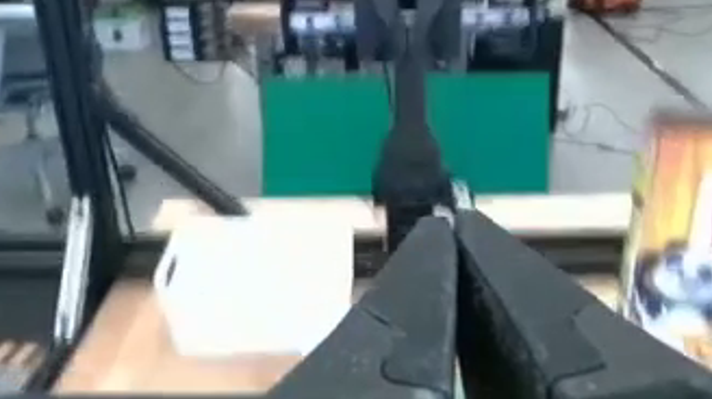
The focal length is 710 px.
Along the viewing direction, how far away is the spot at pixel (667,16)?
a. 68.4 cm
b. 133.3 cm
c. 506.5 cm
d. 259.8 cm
c
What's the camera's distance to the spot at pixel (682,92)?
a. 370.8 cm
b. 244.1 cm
a
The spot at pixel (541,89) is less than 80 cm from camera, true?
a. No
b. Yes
a
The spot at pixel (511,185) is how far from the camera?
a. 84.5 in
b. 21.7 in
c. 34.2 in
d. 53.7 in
a
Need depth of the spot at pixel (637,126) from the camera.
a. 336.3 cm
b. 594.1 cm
a
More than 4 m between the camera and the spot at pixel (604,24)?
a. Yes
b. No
a
